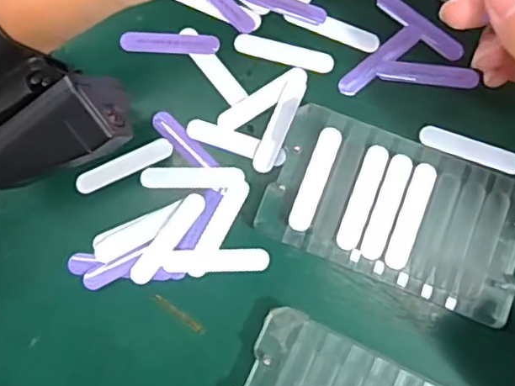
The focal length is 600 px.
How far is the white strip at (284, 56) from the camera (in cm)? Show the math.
Endpoints: (234, 41), (333, 66)
True span ≈ 5.3 cm
Apparent span = √((333 − 234)² + (66 − 41)²) = 102 px
Depth = focal length × true span / apparent span = 600 × 5.3 / 102 = 31.2 cm
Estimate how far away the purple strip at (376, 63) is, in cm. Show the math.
Endpoints: (340, 92), (416, 30)
True span ≈ 5.0 cm
Apparent span = √((416 − 340)² + (92 − 30)²) = 98 px
Depth = focal length × true span / apparent span = 600 × 5.0 / 98 = 30.6 cm
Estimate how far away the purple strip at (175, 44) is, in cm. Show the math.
Endpoints: (119, 43), (219, 43)
True span ≈ 5.2 cm
Apparent span = 219 − 119 = 100 px
Depth = focal length × true span / apparent span = 600 × 5.2 / 100 = 31.2 cm
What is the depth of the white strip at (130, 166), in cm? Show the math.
Endpoints: (76, 188), (171, 144)
True span ≈ 5.2 cm
Apparent span = √((171 − 76)² + (188 − 144)²) = 105 px
Depth = focal length × true span / apparent span = 600 × 5.2 / 105 = 29.7 cm
